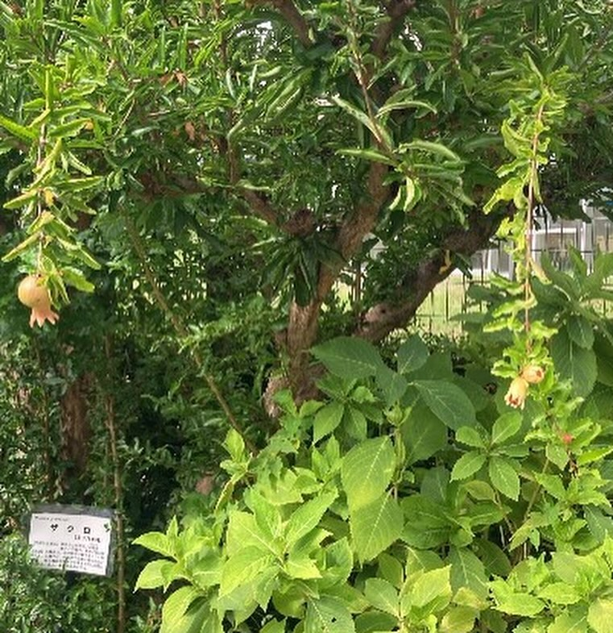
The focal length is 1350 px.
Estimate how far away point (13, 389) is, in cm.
291.8
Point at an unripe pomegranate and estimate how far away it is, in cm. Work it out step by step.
Location: (36, 300)
Opposite edges: (25, 277), (50, 322)
Span in the image = √((50 − 25)² + (322 − 277)²) = 51 px
Actual span ≈ 7.1 cm
Depth = focal length × actual span / span in the image = 1350 × 7.1 / 51 = 187.9 cm
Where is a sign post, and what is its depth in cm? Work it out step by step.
Location: (72, 538)
Opposite edges: (29, 526), (111, 548)
Span in the image = √((111 − 29)² + (548 − 526)²) = 85 px
Actual span ≈ 17.3 cm
Depth = focal length × actual span / span in the image = 1350 × 17.3 / 85 = 274.8 cm
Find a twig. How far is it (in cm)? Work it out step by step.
Location: (182, 330)
Opposite edges: (124, 214), (253, 452)
Span in the image = √((253 − 124)² + (452 − 214)²) = 271 px
Actual span ≈ 50.6 cm
Depth = focal length × actual span / span in the image = 1350 × 50.6 / 271 = 252.1 cm
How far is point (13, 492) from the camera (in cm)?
287.9
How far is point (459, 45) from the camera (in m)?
2.063
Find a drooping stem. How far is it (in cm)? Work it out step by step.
Location: (528, 225)
Opposite edges: (528, 351), (543, 104)
Span in the image = √((543 − 528)² + (351 − 104)²) = 247 px
Actual span ≈ 35.2 cm
Depth = focal length × actual span / span in the image = 1350 × 35.2 / 247 = 192.4 cm
